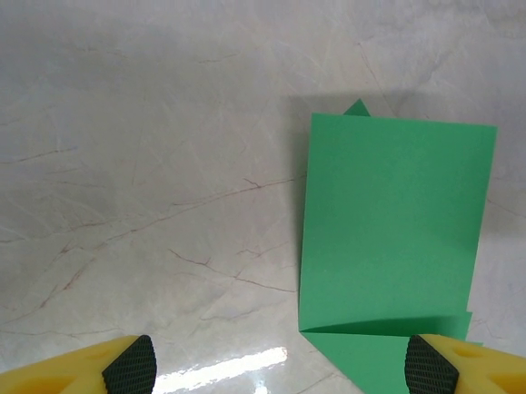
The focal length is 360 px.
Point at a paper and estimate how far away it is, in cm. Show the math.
Pixel: (397, 186)
Edge pixels: (366, 393), (404, 120)
Size in the image = sqrt((404 - 366)^2 + (393 - 120)^2) = 276 px
Physical size ≈ 14.1 cm
Depth = focal length * physical size / size in the image = 360 * 14.1 / 276 = 18.4 cm
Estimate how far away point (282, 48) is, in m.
0.157
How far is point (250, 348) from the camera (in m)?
0.155
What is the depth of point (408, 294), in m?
0.183
